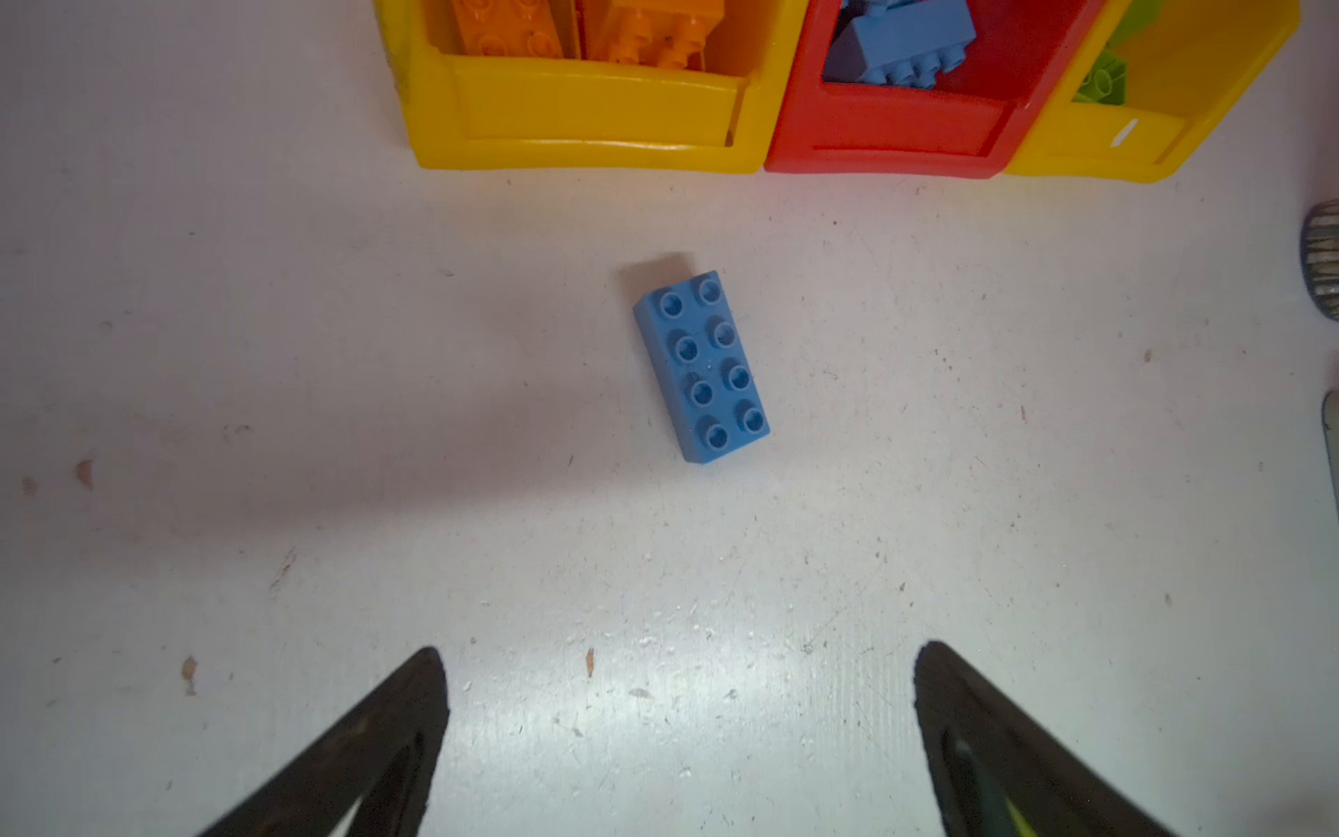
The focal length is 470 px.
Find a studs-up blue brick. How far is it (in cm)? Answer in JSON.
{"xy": [685, 321], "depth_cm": 17.7}
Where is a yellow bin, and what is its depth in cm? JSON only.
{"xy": [490, 111], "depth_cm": 14.4}
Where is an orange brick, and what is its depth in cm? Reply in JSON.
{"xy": [504, 27], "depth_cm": 15.8}
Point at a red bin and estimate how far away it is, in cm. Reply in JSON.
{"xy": [955, 129], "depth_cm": 19.3}
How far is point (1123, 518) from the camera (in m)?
0.27
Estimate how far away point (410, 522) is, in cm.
16.2
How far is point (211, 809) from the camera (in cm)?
14.3
